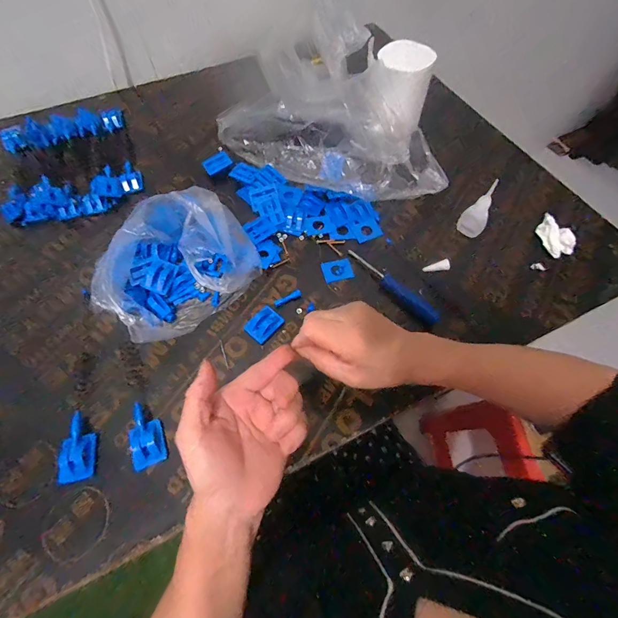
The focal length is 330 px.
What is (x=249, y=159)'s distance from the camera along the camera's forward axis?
1.879 feet

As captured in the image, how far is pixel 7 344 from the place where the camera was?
0.420m

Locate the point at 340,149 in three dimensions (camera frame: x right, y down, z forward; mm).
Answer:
(53, -265, 548)

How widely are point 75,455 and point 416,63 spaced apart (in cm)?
70.0

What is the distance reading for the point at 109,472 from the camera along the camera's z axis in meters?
0.352

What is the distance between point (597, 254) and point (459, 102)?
1.296 feet

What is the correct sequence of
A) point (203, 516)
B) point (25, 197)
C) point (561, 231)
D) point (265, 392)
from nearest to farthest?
point (203, 516)
point (265, 392)
point (561, 231)
point (25, 197)

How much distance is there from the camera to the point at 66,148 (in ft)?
1.920

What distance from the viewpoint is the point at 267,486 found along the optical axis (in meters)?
0.272

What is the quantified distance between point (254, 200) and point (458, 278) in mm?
325

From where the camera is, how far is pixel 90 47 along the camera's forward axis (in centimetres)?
63.7

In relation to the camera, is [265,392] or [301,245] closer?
[265,392]

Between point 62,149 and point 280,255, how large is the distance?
1.492ft

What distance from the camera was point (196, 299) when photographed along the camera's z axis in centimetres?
44.9

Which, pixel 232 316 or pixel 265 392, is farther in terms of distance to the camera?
pixel 232 316

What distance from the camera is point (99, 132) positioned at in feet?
1.972

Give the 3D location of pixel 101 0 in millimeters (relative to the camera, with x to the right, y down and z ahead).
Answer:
(-376, -559, 598)

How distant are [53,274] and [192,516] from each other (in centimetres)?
42.0

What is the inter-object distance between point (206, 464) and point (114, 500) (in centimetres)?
17.9

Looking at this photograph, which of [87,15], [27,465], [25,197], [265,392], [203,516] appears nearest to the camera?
[203,516]

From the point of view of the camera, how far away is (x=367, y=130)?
48.8 cm

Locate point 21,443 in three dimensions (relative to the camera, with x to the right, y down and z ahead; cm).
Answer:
(-31.7, 14.9, 36.4)

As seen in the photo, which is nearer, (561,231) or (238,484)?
(238,484)
